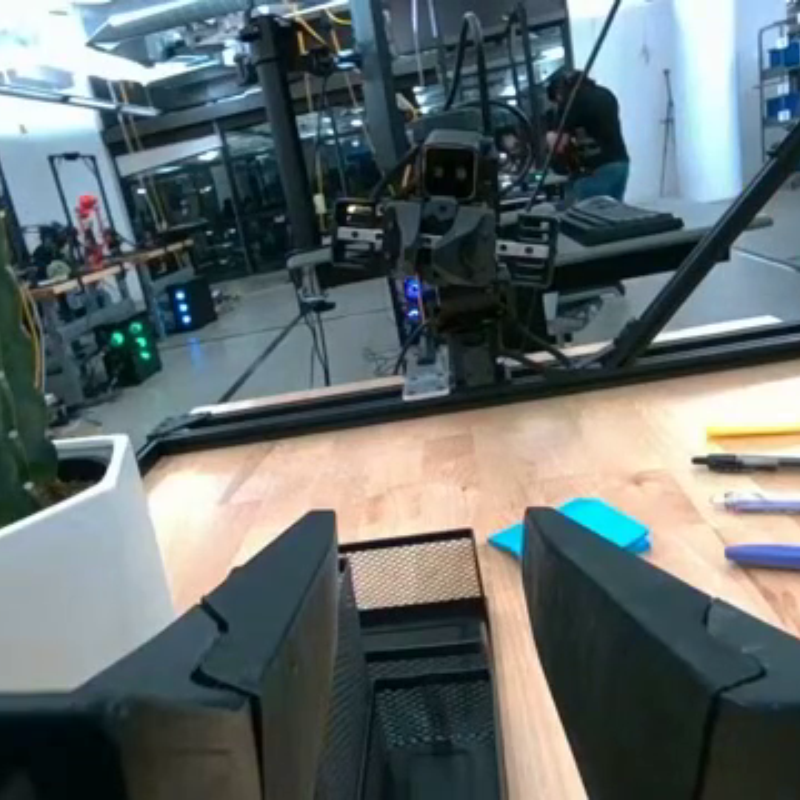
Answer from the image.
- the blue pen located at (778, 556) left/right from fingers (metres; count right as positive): +0.222
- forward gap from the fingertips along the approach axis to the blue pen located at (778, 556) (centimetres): 24.7
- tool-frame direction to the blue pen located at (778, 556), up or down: down
